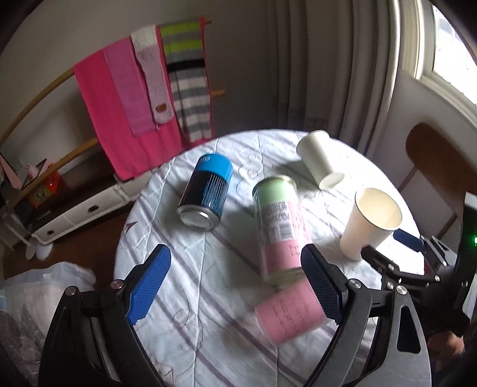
Seen from the camera, the striped white cloth lies at a depth of 26.7 cm.
The depth of the pink paper roll is 14.2 cm.
Measured across, the blue can comes to 6.1 cm.
The camera sees the blue can at a depth of 25.0 cm.
